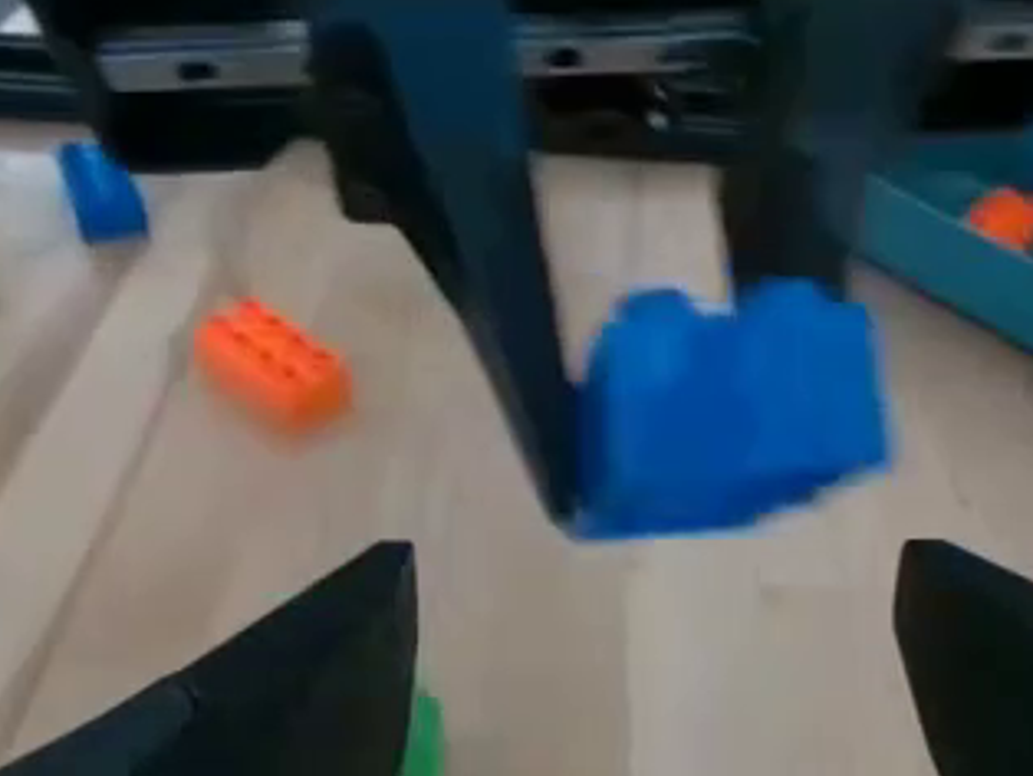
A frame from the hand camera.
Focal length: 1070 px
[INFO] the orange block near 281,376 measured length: 6.9 centimetres.
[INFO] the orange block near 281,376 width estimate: 3.6 centimetres.
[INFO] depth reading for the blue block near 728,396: 13.2 centimetres.
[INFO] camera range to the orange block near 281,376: 41.5 centimetres.
